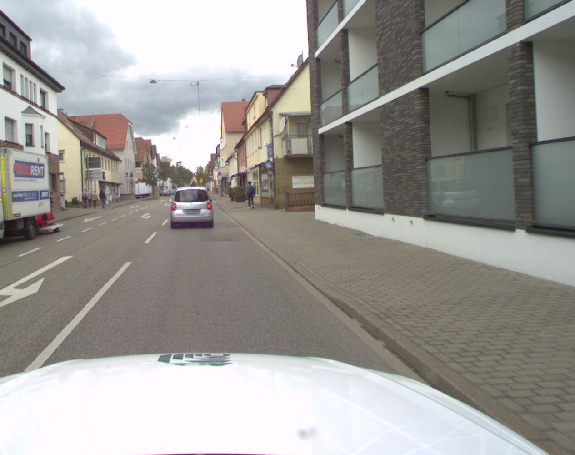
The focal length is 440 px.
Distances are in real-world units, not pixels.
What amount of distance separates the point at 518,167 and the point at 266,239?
23.0ft

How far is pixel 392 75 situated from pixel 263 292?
22.2ft

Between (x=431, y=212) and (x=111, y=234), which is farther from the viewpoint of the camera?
(x=111, y=234)

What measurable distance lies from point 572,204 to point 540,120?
127 cm

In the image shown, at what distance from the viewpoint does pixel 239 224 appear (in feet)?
60.9

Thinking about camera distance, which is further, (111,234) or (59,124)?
(59,124)

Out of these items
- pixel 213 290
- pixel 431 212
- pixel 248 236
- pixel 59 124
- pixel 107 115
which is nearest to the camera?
pixel 213 290

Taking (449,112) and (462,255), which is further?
(449,112)

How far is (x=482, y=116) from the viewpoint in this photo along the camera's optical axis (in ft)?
35.7

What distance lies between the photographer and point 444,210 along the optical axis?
954cm

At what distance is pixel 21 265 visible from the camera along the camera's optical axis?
879 centimetres

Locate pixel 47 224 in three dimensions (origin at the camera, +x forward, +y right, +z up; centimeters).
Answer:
(1602, -957, 4)

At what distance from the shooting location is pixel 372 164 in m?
14.6

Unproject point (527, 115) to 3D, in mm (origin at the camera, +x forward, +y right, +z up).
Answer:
(7143, 3296, 1616)

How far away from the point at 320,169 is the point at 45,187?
33.9 ft

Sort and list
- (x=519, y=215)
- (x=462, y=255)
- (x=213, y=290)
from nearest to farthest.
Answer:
(x=213, y=290) → (x=519, y=215) → (x=462, y=255)

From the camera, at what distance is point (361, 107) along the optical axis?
13194 millimetres

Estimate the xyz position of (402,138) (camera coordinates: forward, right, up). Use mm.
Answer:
(10700, 2471, 2018)

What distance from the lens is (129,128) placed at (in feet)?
227

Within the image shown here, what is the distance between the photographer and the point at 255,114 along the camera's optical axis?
34.9 m

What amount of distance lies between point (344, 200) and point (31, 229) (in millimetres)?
10519

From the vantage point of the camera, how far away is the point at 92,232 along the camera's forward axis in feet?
52.6

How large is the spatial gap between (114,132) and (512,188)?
2597 inches
